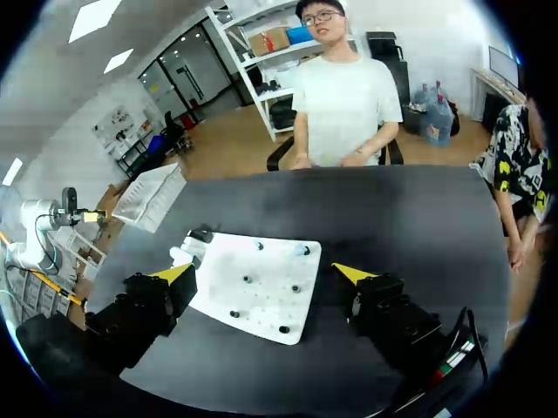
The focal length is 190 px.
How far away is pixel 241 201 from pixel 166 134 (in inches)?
144.77

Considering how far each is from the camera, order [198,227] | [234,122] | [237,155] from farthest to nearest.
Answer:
[234,122]
[237,155]
[198,227]

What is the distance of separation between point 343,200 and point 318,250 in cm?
10.8

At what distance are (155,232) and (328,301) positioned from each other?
19.85 inches

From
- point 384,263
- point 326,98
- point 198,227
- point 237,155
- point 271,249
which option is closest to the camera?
point 384,263

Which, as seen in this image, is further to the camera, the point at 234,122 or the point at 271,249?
the point at 234,122

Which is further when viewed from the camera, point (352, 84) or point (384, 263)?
point (352, 84)

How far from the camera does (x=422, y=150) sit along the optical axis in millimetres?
1196

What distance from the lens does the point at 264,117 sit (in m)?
1.89

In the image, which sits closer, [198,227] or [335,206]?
[335,206]

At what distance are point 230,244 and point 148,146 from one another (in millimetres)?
4223

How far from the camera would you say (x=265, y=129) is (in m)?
2.41

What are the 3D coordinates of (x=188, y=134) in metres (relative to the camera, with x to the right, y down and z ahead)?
(-1.904, -1.633, 3.880)

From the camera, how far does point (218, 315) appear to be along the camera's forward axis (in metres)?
0.25

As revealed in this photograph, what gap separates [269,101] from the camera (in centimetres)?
203.3

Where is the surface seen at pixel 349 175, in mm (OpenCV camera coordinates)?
(162, -56, 347)

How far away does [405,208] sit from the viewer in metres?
0.25

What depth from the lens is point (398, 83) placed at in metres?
1.23

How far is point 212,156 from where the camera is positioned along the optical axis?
97.60 inches

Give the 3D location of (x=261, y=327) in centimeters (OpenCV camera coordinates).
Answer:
(-1.1, 17.4, 21.5)

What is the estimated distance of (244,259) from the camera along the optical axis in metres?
0.30

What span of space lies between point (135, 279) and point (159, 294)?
0.02 metres

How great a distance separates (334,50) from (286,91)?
4.070 feet
